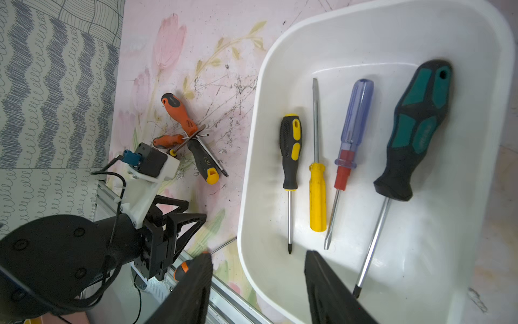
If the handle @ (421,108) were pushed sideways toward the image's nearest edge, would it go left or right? right
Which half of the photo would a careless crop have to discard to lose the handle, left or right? right
